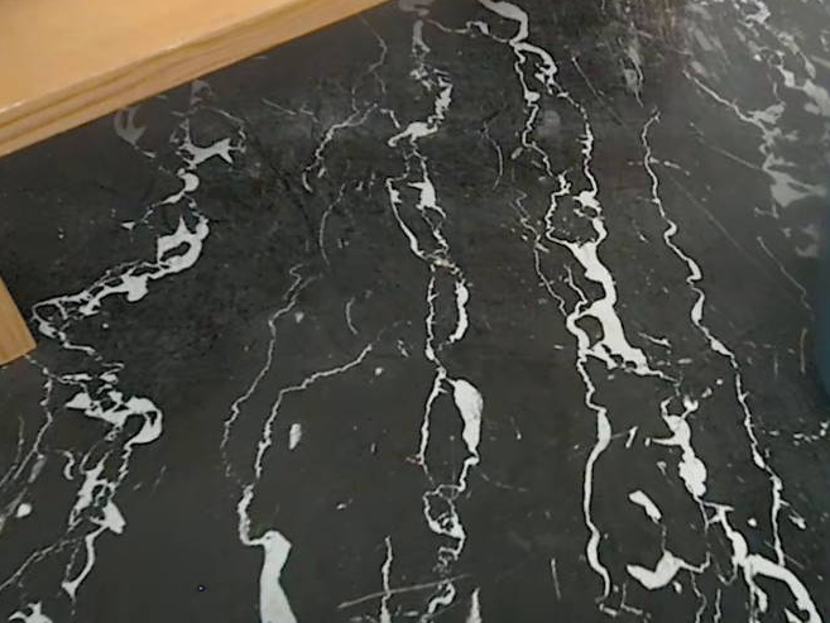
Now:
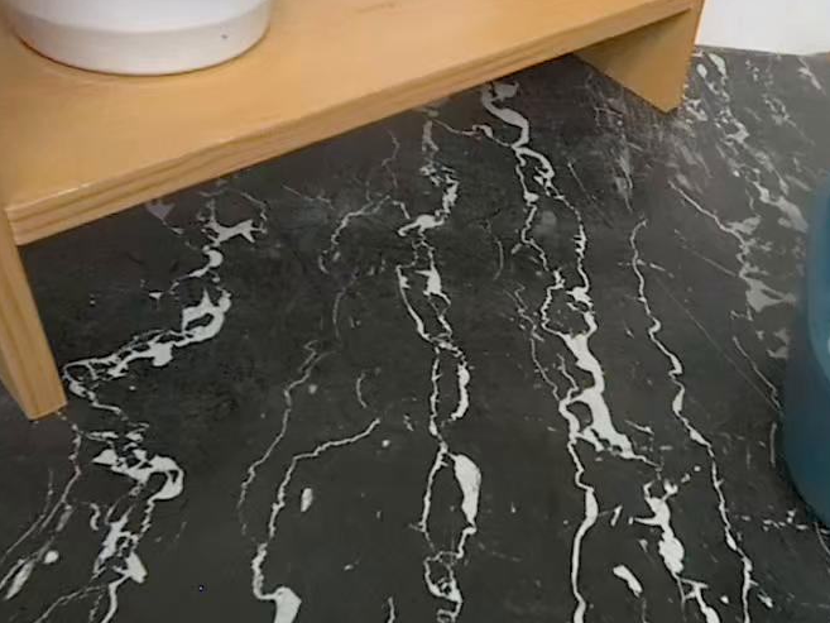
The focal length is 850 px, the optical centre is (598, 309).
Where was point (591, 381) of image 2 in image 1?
[602, 292]
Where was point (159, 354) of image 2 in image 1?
[133, 288]
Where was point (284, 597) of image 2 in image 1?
[273, 541]
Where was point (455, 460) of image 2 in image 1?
[454, 386]
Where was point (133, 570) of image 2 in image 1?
[111, 520]
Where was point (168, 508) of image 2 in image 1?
[146, 452]
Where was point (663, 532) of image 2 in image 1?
[684, 452]
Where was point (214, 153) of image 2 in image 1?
[163, 61]
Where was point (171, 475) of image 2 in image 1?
[149, 417]
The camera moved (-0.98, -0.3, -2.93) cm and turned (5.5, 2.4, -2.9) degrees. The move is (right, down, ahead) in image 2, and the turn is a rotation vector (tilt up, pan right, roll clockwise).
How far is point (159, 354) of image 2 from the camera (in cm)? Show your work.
Match in image 1: (133, 288)
Lens distortion: small
With the camera's turn undone = (133, 288) rotated by (-5.5, -2.4, 2.9) degrees = (85, 345)
Shift in x = 85 - 159 = -74 px
Pixels from centre = 85 - 598 = -513 px
Depth = (focal length * move right - pixels from centre * move ahead) / shift = (850 * (-0.98) - (-513) * (-2.93)) / (-74) = (-833 - 1503.09) / (-74) = -2336.09 / (-74) = 31.6 cm
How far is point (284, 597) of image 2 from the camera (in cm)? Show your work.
Match in image 1: (273, 541)
Lens distortion: small, but non-square pixels can throw off triangulation
Estimated depth ≈ 25.8 cm
